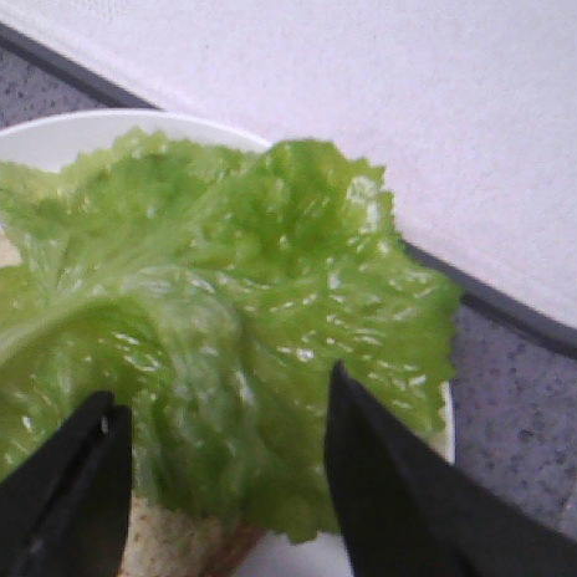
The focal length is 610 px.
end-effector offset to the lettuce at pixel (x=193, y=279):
Left 0.008 meters, up 0.016 meters, forward 0.039 meters.
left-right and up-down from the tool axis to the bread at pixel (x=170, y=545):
Left 0.013 meters, down 0.041 meters.
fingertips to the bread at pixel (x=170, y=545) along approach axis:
0.013 meters.
